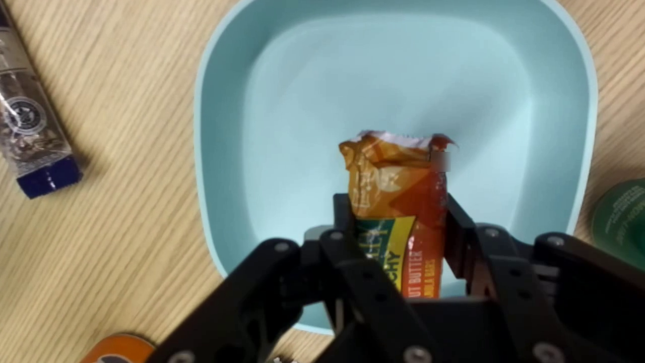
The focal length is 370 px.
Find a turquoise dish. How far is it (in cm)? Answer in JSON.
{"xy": [403, 70], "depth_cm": 20.0}
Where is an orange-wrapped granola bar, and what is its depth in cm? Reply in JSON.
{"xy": [385, 177], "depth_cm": 14.7}
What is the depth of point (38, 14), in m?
0.212
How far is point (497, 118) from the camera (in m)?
0.201
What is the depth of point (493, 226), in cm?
13.3
